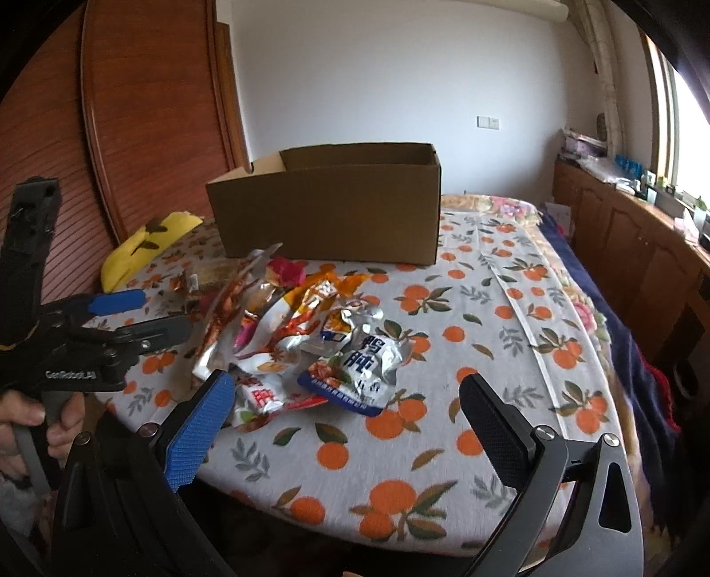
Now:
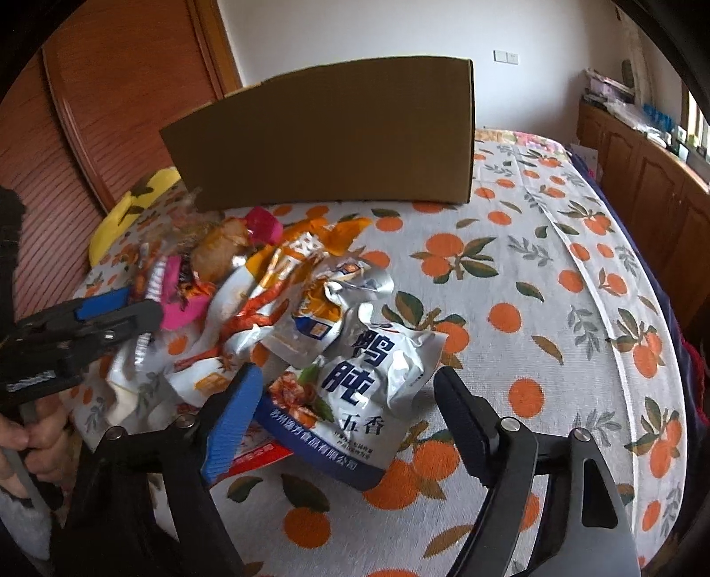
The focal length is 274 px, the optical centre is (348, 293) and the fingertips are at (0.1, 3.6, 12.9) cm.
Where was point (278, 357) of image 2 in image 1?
[310, 353]
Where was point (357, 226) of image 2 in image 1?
[360, 279]
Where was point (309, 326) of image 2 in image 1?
[331, 335]
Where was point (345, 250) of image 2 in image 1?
[351, 293]
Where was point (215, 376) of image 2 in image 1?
[269, 363]
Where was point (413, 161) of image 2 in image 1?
[397, 236]
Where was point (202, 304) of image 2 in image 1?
[253, 321]
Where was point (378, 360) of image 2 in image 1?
[376, 350]
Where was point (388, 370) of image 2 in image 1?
[382, 356]
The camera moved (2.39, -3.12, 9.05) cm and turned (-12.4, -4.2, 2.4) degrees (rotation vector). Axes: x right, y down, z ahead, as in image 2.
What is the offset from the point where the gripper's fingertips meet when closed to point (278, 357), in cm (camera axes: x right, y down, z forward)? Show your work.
Match in image 1: (310, 353)
Lens distortion: small
Corrected for the turn = (310, 353) rotated by (12.4, 4.2, -2.4) degrees = (332, 294)
Disparity in y = 294 - 357 = -63 px
Pixels from centre = 294 - 293 = 1 px
Depth = (focal length * move down - pixels from centre * move ahead) / disparity = (274 * (-3.12) - 1 * 9.05) / (-63) = (-854.88 - 9.05) / (-63) = -863.93 / (-63) = 13.7 cm
Right of the camera = (x - centre x) * depth / focal length = (278 - 348) * 13.7 / 274 = -3.5 cm
Down from the camera = (y - centre y) * depth / focal length = (357 - 293) * 13.7 / 274 = 3.2 cm
From the fingertips = (right, down, depth) - fingertips = (-3.5, 3.2, 13.7) - (0.1, 3.6, 12.9) = (-3.6, -0.4, 0.8) cm
If I closed now, would that point be between the fingertips? maybe
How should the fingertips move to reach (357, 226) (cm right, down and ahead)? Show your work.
Match in image 1: (360, 279)
Lens distortion: small
Corrected for the turn = (360, 279) rotated by (12.4, 4.2, -2.4) degrees = (379, 217)
Disparity in x = 379 - 357 = 22 px
Pixels from centre = 379 - 348 = 31 px
Depth = (focal length * move right - pixels from centre * move ahead) / disparity = (274 * 2.39 - 31 * 9.05) / 22 = (654.86 - 280.55) / 22 = 374.31 / 22 = 17.0 cm
Right of the camera = (x - centre x) * depth / focal length = (357 - 348) * 17.0 / 274 = 0.6 cm
Down from the camera = (y - centre y) * depth / focal length = (226 - 293) * 17.0 / 274 = -4.2 cm
From the fingertips = (right, down, depth) - fingertips = (0.6, -4.2, 17.0) - (0.1, 3.6, 12.9) = (0.5, -7.8, 4.1) cm
If I closed now, would that point be between the fingertips? no
